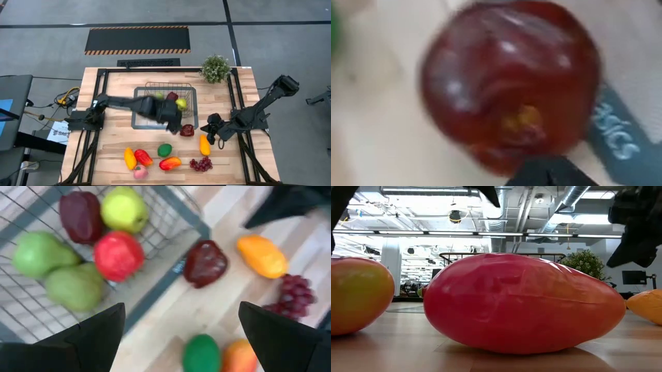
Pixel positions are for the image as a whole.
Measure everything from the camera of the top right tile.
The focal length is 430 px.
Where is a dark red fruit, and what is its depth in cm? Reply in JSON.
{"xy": [511, 87], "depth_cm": 15.8}
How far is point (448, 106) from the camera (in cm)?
16.6
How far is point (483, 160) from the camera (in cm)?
17.5
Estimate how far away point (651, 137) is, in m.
0.19
